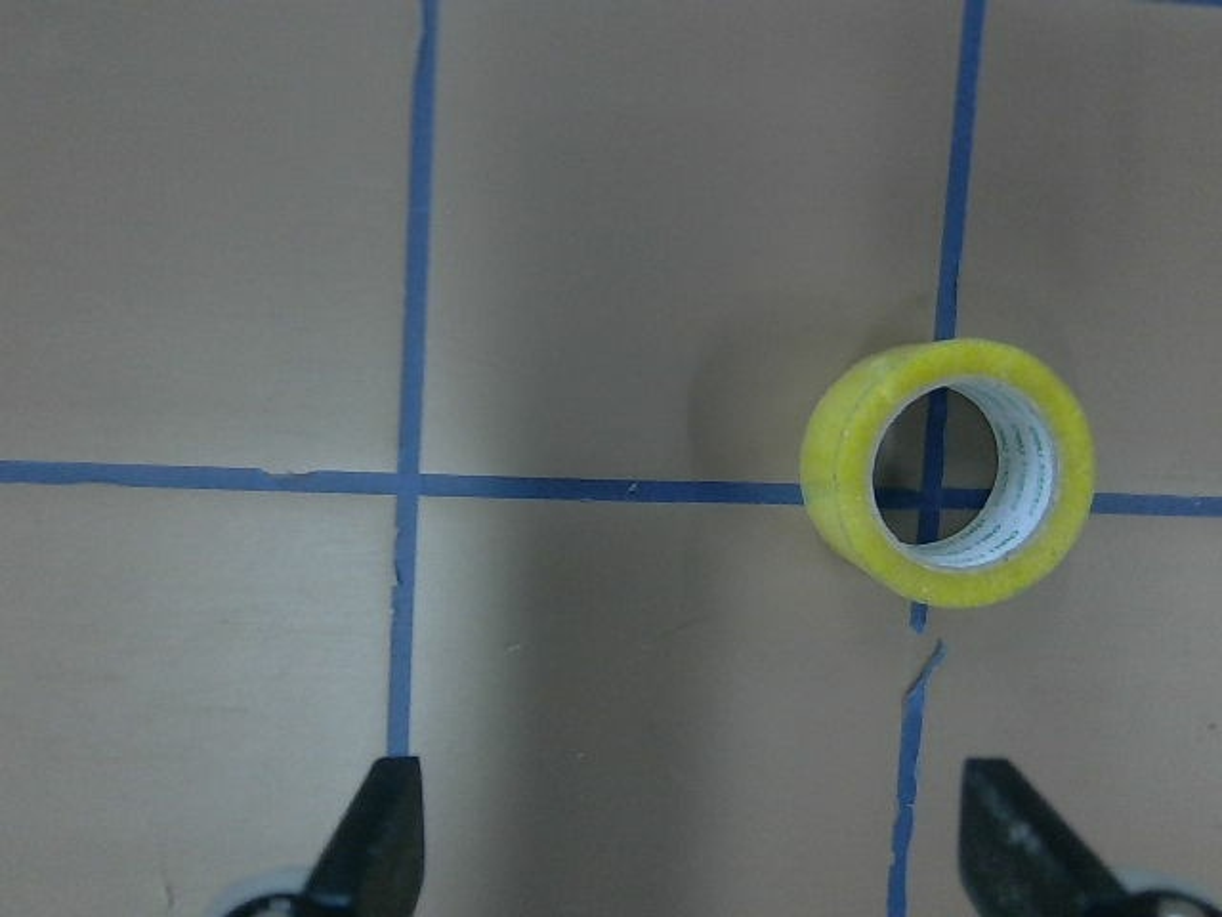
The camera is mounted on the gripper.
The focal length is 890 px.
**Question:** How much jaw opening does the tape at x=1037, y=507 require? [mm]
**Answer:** 119 mm.

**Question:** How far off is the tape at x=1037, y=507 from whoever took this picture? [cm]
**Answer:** 37.5 cm.

